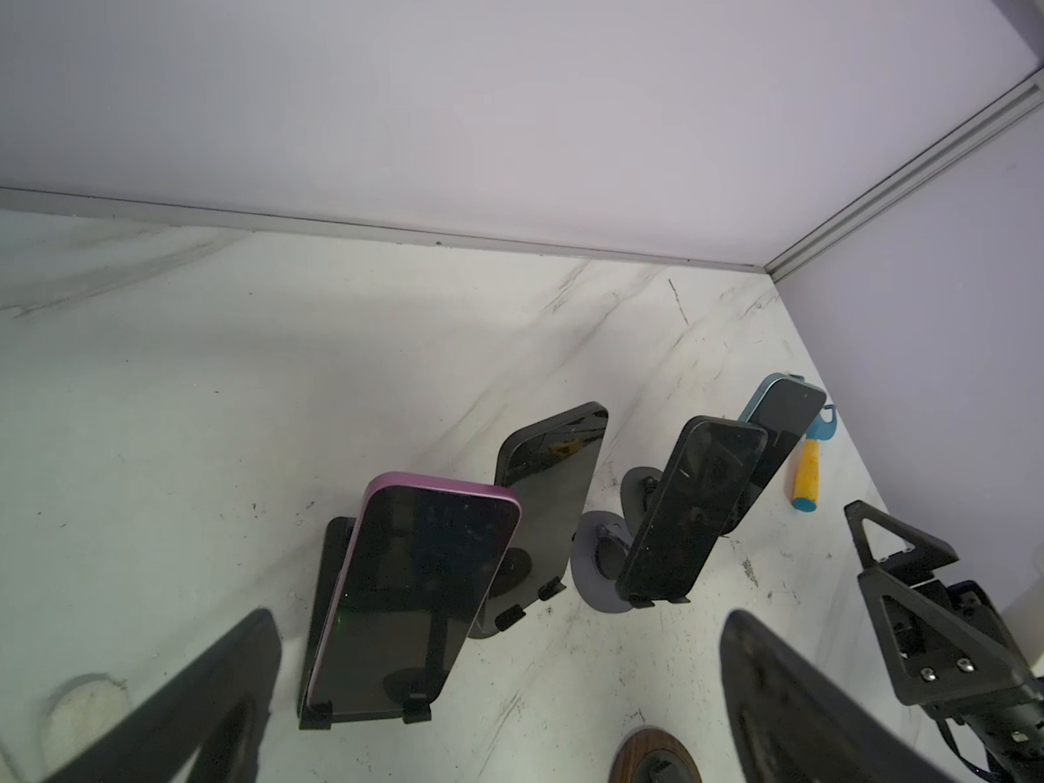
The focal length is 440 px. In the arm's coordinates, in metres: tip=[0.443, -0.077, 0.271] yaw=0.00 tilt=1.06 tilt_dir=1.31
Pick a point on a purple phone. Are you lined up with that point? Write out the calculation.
Purple phone: pixel (419, 596)
Where the gripper would land, going straight down: (370, 650)
Offset right in the picture: about 0.014 m
Offset up in the picture: about 0.021 m
Picture right, in the arm's axes = (cos(yaw), sin(yaw)) = (cos(0.00), sin(0.00)) = (1.000, 0.000)
Picture up, in the arm's axes = (-sin(yaw), cos(yaw)) = (0.000, 1.000)
Move = offset right * picture right + offset up * picture up = 0.014 * (1.000, 0.000) + 0.021 * (0.000, 1.000) = (0.014, 0.021) m
Target = tip + move = (0.443, -0.077) + (0.014, 0.021) = (0.457, -0.056) m
Distance to move = sqrt(0.014^2 + 0.021^2) = 0.025 m
Lined up (within 0.02 m)? 0.025 >= 0.02, so no
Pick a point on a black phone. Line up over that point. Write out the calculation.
Black phone: pixel (549, 517)
Where the gripper would land, going straight down: (370, 650)
Offset right in the picture: about 0.085 m
Offset up in the picture: about 0.063 m
Picture right, in the arm's axes = (cos(yaw), sin(yaw)) = (cos(0.00), sin(0.00)) = (1.000, 0.000)
Picture up, in the arm's axes = (-sin(yaw), cos(yaw)) = (0.000, 1.000)
Move = offset right * picture right + offset up * picture up = 0.085 * (1.000, 0.000) + 0.063 * (0.000, 1.000) = (0.085, 0.063) m
Target = tip + move = (0.443, -0.077) + (0.085, 0.063) = (0.528, -0.014) m
Distance to move = sqrt(0.085^2 + 0.063^2) = 0.106 m
Lined up before the move (within 0.02 m)? 0.106 >= 0.02, so no
